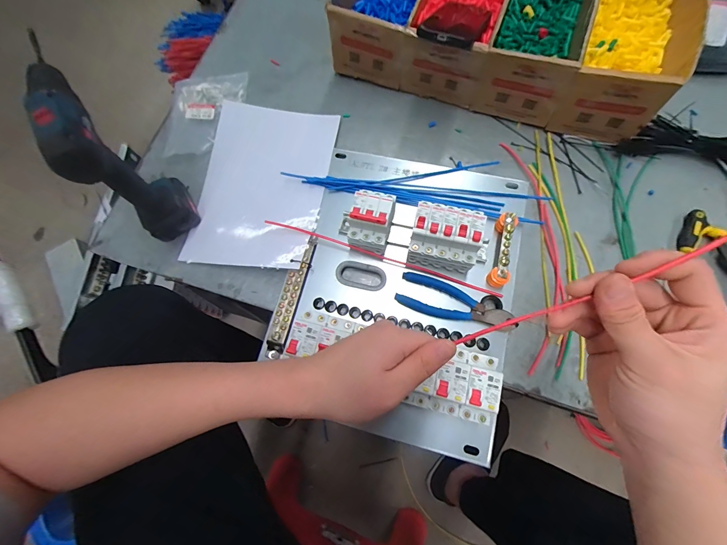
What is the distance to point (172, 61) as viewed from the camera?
111.5cm

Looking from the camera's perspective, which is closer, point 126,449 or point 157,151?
point 126,449

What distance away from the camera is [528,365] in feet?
1.42

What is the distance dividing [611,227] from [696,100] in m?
0.30

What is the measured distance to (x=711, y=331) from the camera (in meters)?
0.20

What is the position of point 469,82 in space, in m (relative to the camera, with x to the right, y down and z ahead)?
(0.170, -0.305, 0.512)

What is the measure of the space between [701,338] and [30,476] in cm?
48.7

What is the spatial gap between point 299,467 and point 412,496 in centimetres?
28.0

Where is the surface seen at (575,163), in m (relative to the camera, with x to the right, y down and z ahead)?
(0.344, -0.178, 0.517)

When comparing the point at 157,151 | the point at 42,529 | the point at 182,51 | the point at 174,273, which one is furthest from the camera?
the point at 182,51

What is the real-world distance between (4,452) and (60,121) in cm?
28.9

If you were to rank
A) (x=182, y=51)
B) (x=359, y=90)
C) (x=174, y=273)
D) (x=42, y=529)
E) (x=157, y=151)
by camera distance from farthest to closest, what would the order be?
(x=182, y=51)
(x=42, y=529)
(x=359, y=90)
(x=157, y=151)
(x=174, y=273)

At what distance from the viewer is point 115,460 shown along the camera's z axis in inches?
10.53

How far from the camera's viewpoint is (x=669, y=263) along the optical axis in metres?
0.21

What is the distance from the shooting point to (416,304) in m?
0.44

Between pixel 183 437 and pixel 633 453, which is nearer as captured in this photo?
pixel 633 453

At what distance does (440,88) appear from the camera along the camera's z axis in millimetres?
542

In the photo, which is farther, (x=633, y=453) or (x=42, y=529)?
(x=42, y=529)

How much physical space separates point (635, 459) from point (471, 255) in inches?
9.92

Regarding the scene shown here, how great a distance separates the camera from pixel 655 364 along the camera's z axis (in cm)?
19.4

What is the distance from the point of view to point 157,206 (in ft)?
1.45

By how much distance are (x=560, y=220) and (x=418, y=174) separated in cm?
22.8

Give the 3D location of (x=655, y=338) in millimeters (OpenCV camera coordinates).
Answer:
(184, 41, 201)
